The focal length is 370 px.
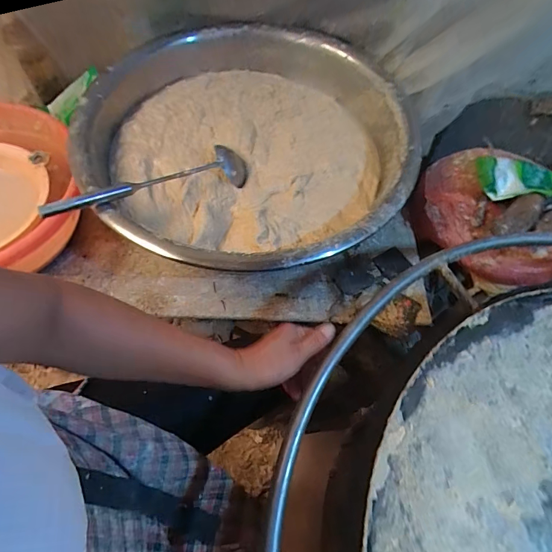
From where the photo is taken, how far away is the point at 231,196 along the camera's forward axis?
680 mm

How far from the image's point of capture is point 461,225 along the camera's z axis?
0.706 meters

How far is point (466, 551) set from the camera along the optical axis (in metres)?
0.344

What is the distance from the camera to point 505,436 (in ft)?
1.285

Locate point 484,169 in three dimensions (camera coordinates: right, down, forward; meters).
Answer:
(0.406, -0.209, 0.726)

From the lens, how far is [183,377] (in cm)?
40.1

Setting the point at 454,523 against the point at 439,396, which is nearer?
the point at 454,523

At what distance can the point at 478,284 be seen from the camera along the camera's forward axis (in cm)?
77.0

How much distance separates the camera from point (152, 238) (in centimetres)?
54.1

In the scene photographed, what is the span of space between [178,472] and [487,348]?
1.327 ft

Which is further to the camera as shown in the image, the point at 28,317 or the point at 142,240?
the point at 142,240

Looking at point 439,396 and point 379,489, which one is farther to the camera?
point 439,396

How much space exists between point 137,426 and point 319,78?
0.777m

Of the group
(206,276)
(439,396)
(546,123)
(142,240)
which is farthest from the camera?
(546,123)

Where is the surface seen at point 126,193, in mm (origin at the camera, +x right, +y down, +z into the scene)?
(-237, -131, 581)

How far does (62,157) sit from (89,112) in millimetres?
103

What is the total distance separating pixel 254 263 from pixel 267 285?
0.576 ft

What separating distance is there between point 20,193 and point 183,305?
388mm

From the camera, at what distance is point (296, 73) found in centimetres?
78.0

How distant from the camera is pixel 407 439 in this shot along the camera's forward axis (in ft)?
1.265

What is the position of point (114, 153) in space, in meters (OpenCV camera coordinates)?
(-0.313, -0.237, 0.711)

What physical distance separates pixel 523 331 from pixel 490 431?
131 millimetres

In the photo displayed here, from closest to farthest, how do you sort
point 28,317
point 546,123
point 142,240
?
point 28,317 < point 142,240 < point 546,123
